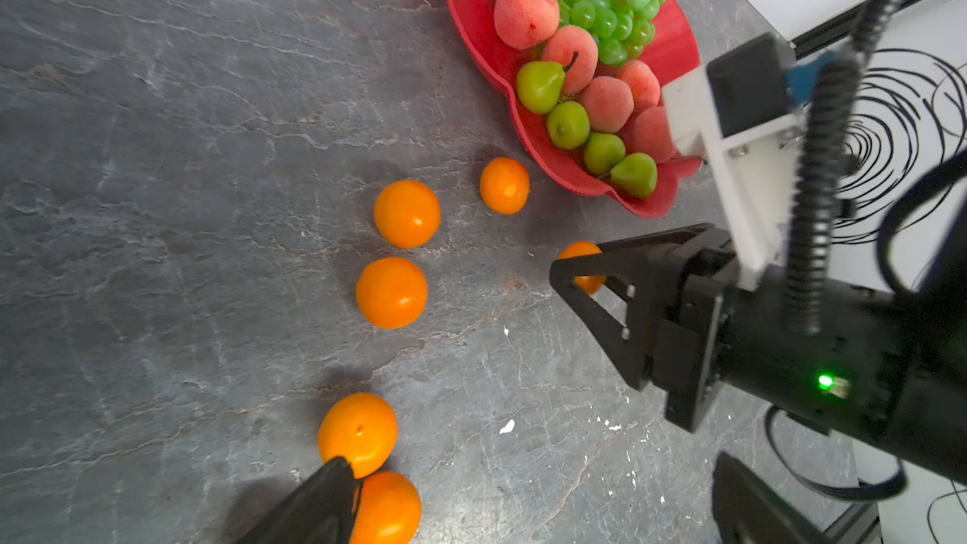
end effector tip to the tangerine distance = 5 inches.
